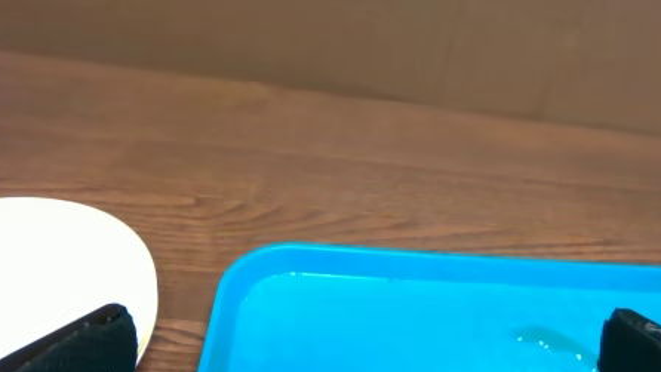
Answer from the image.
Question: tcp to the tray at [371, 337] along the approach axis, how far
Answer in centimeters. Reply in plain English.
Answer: Along the gripper's pointing direction, the tray at [371, 337] lies ahead of the fingertips by 14.5 centimeters.

